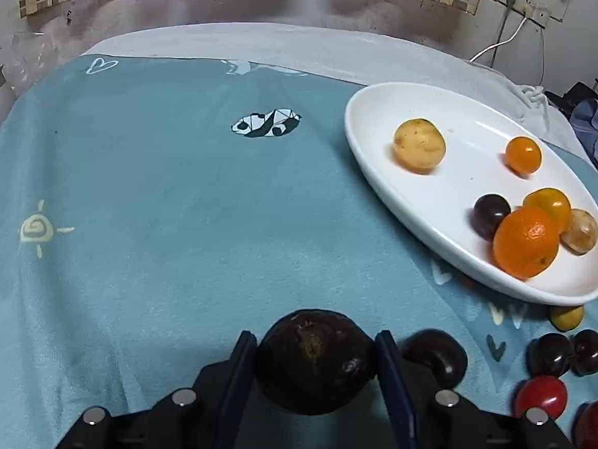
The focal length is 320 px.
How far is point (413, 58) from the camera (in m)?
0.41
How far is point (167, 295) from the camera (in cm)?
14.2
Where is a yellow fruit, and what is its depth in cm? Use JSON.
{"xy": [418, 146], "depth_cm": 20.1}
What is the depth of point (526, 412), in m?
0.06
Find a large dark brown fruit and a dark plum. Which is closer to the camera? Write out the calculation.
Large dark brown fruit: pixel (316, 363), depth ≈ 10.2 cm
Dark plum: pixel (490, 215), depth ≈ 17.8 cm
Depths: 10.2 < 17.8
Answer: large dark brown fruit
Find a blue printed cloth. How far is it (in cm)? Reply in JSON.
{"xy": [135, 199], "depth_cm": 17.3}
